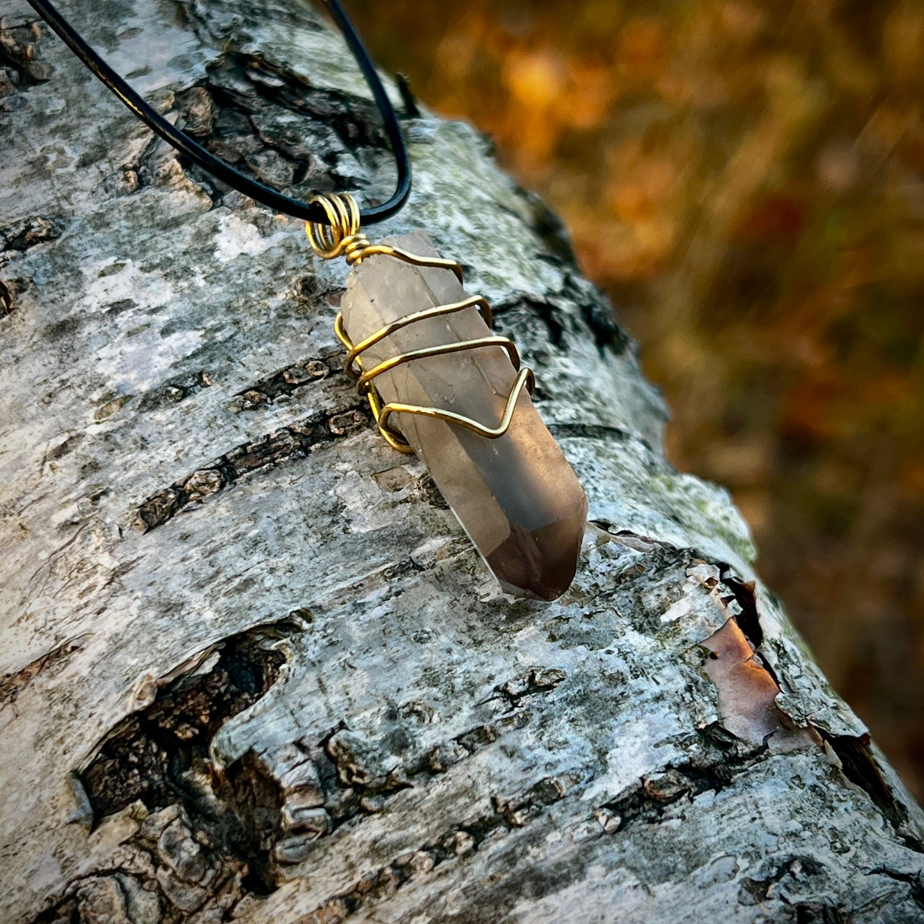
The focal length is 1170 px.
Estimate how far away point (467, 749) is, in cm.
10.5
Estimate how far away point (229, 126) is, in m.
0.136
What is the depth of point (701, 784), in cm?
10.5
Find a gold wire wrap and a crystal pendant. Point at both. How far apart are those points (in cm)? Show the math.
Gold wire wrap: pixel (353, 365), depth ≈ 12.2 cm
Crystal pendant: pixel (474, 389), depth ≈ 12.2 cm
Offset in the image plane ≈ 1.3 cm
Depth offset = 12.2 - 12.2 = 0.0 cm
Distance = √(offset in the image plane² + depth offset²) = √(1.3² + 0.0²) = 1.3 cm
